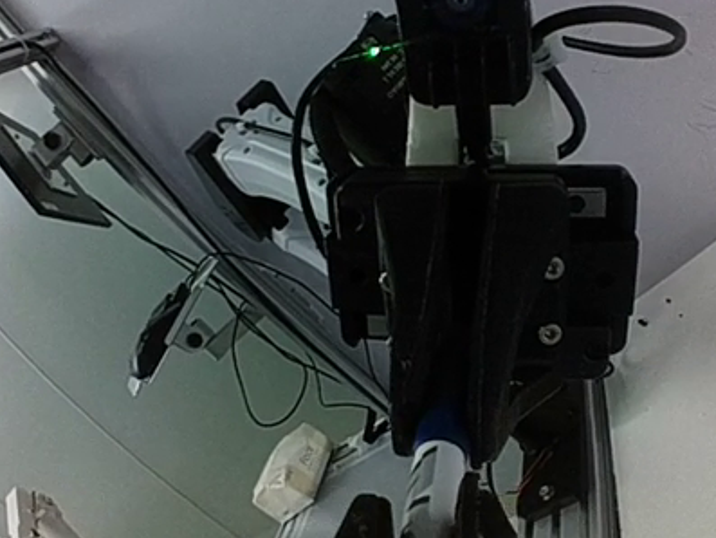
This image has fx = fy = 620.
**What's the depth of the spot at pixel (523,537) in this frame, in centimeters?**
around 51.2 centimeters

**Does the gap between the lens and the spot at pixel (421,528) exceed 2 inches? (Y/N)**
Y

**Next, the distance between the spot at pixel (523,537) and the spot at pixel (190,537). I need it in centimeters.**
around 150.3 centimeters

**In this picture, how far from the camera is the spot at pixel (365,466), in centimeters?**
around 88.0 centimeters

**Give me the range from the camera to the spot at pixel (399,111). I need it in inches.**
around 10.2 inches

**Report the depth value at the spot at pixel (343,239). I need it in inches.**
around 7.9 inches

